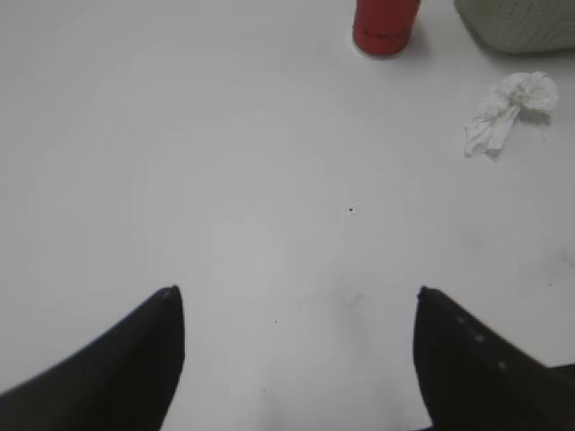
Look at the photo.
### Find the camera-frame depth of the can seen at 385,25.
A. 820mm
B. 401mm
B. 401mm

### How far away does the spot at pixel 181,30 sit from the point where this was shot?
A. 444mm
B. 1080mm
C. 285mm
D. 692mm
A. 444mm

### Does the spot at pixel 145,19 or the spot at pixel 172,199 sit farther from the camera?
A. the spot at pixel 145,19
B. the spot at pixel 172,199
A. the spot at pixel 145,19

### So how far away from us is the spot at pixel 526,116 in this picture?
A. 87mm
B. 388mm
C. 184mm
B. 388mm

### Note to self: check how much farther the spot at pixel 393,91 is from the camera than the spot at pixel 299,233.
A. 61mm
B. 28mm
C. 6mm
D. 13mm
A. 61mm

